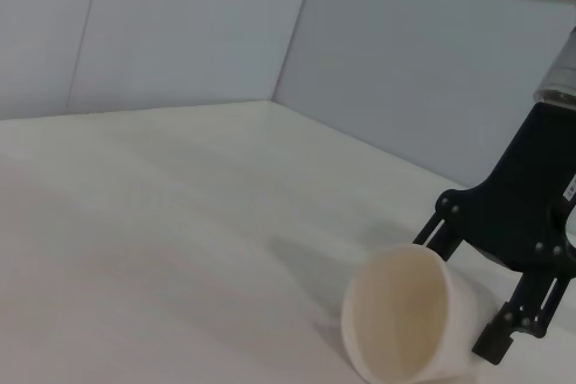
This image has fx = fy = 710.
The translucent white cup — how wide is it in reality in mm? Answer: 77
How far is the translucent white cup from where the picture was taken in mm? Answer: 379
